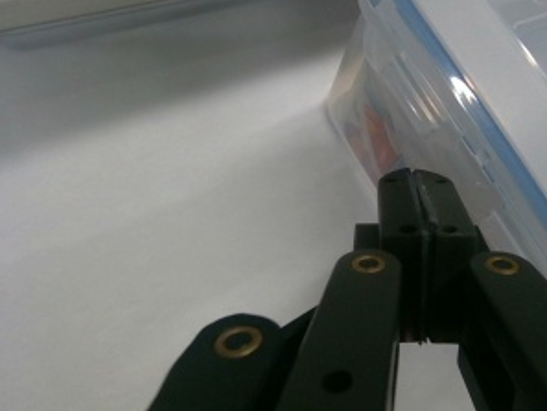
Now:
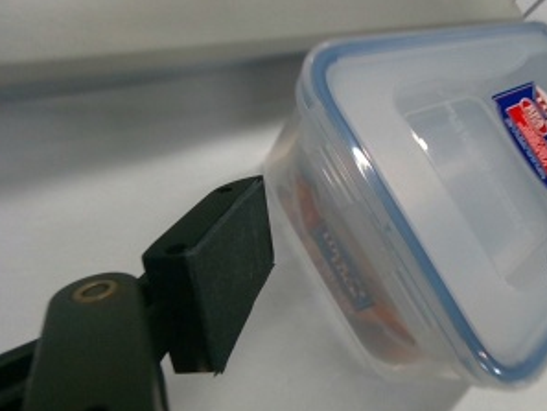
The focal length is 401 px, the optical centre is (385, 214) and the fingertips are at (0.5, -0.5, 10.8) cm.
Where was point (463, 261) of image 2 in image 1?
out of view
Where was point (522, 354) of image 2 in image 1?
out of view
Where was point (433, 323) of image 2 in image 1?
out of view
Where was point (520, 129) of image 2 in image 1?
out of view
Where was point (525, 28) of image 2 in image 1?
out of view
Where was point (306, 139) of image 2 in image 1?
[375, 51]
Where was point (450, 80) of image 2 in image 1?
out of view
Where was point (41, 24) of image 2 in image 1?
out of view
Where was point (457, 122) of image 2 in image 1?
out of view
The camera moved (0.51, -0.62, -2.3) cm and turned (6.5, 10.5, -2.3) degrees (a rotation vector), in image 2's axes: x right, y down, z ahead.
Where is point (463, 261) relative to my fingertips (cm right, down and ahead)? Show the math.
Same point in image 1: out of view, so can't triangulate
Depth by eye ≈ 12.1 cm
Right of the camera = (x - centre x) × depth / focal length = (463 - 385) × 12.1 / 401 = 2.4 cm
Down from the camera = (y - centre y) × depth / focal length = (261 - 214) × 12.1 / 401 = 1.4 cm
From the fingertips = (right, down, depth) - fingertips = (2.4, 1.4, 12.1) - (0.5, -0.5, 10.8) = (1.9, 1.9, 1.3) cm
If I closed now, would that point be between the fingertips? no
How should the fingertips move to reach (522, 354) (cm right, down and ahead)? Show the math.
Same point in image 1: out of view, so can't triangulate
Depth by eye ≈ 12.0 cm
Right of the camera = (x - centre x) × depth / focal length = (522 - 385) × 12.0 / 401 = 4.1 cm
Down from the camera = (y - centre y) × depth / focal length = (354 - 214) × 12.0 / 401 = 4.2 cm
From the fingertips = (right, down, depth) - fingertips = (4.1, 4.2, 12.0) - (0.5, -0.5, 10.8) = (3.6, 4.7, 1.2) cm
If I closed now, would that point be between the fingertips? no
